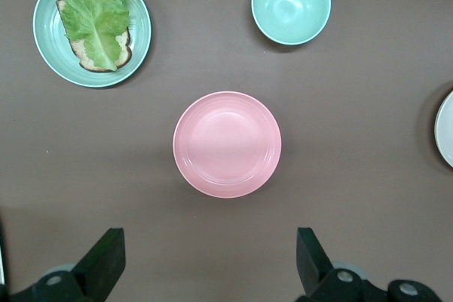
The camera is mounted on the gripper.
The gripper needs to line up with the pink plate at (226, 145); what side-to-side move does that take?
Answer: right: 3 mm
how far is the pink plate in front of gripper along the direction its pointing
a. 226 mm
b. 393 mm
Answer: b.
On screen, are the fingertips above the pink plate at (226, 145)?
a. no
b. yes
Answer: a.
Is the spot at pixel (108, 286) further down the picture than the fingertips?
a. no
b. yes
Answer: b.
